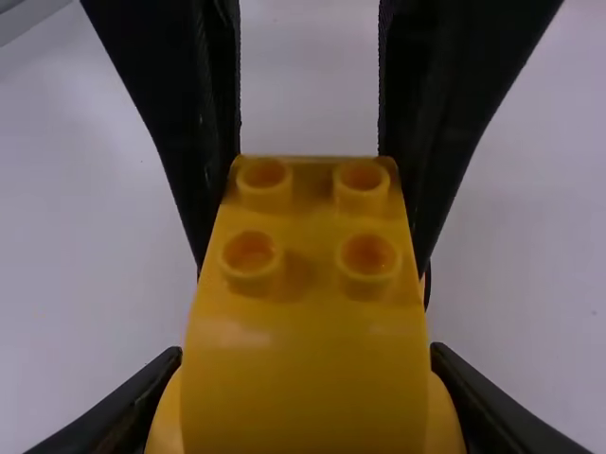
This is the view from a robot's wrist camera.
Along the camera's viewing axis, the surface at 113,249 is 13.6 centimetres out.
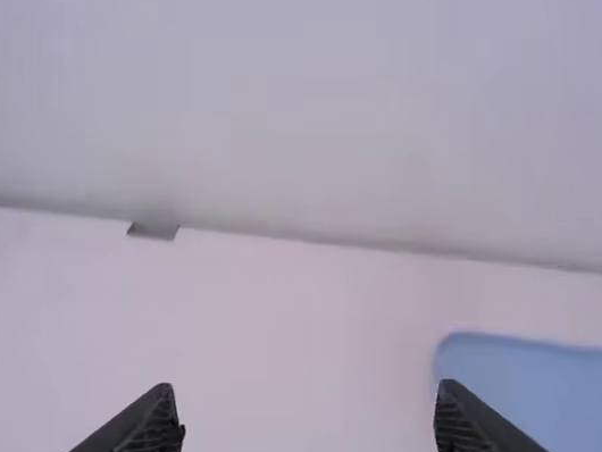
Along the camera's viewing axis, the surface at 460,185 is 55.7 centimetres out.
